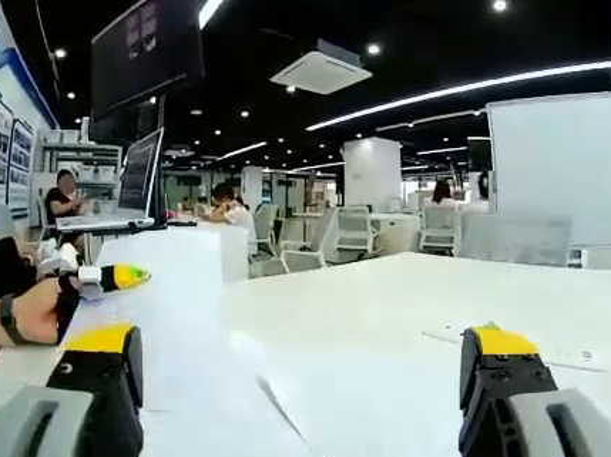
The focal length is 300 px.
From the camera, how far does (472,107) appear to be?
171.02 inches

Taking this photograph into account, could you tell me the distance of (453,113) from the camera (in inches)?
179.92

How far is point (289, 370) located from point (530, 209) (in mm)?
1090

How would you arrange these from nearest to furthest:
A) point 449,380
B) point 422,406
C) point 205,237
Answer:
point 422,406
point 449,380
point 205,237

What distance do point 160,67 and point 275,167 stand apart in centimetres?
462.7

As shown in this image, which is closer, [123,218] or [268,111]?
[123,218]

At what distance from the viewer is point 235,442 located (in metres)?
0.193

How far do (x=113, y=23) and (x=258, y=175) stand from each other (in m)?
4.512

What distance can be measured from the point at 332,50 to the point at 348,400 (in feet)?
11.000

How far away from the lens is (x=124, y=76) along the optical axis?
735 mm

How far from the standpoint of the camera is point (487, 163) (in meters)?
2.477

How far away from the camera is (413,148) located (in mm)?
5303

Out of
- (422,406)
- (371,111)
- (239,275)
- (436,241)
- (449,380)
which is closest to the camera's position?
(422,406)

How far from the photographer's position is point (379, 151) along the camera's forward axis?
517.7 cm

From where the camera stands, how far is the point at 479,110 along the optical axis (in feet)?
14.271

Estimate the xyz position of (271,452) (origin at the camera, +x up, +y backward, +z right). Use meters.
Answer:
(-0.177, -0.186, -0.025)

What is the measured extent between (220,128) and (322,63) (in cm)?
255.5

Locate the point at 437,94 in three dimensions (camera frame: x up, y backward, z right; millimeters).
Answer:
(1931, -3798, 1977)

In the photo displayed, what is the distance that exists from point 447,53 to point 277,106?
2.919m

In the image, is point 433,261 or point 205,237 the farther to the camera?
point 433,261

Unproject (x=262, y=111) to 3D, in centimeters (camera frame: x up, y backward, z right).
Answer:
(199.5, -483.3, -73.5)

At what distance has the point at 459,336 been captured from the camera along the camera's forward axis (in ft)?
1.244

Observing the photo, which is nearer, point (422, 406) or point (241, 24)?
point (422, 406)
